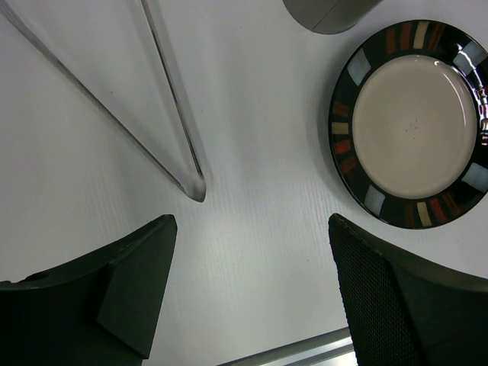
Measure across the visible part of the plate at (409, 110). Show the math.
Actual size: about 21.7 cm
Edge pixels: (407, 21), (407, 227)
Size in pixels = 227 - 21 = 206 px
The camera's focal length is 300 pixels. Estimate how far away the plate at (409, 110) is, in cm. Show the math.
Depth = focal length * actual size / size in pixels = 300 * 21.7 / 206 = 31.6 cm
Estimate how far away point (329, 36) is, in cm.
31.8
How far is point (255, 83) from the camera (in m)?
0.307
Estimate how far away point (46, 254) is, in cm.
28.2
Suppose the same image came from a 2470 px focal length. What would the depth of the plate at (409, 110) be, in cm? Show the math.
Depth = focal length * actual size / size in pixels = 2470 * 21.7 / 206 = 260.2 cm
